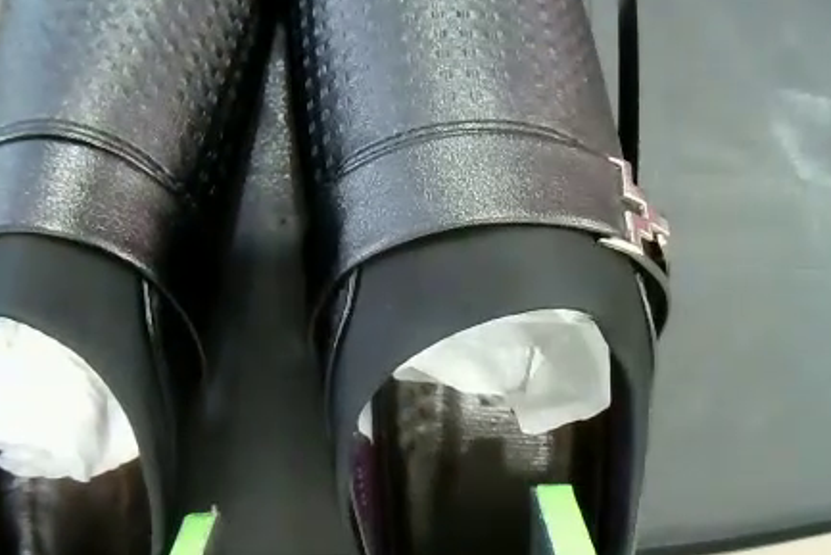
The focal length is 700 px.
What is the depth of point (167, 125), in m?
0.141
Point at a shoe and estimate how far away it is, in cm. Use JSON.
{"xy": [476, 200], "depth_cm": 12.6}
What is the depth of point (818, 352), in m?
0.237
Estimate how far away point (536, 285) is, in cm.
12.3
